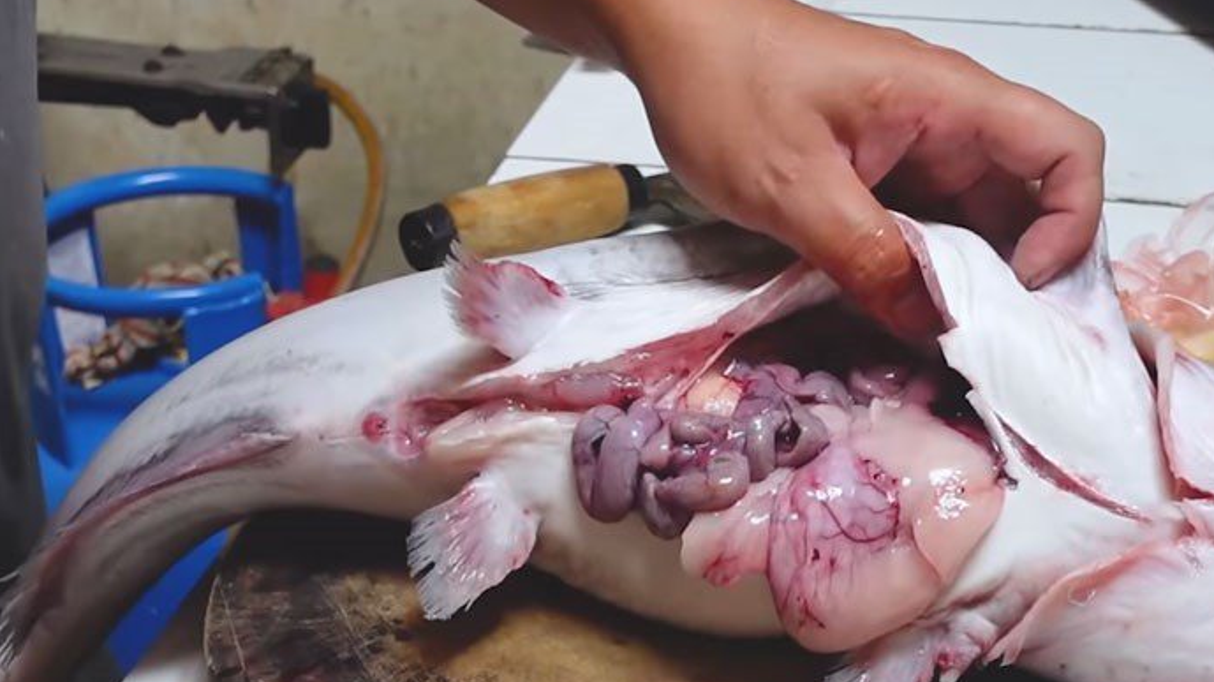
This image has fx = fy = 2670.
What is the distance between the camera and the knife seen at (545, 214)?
From the viewpoint of this photo, the knife seen at (545, 214) is 106.6 centimeters away.
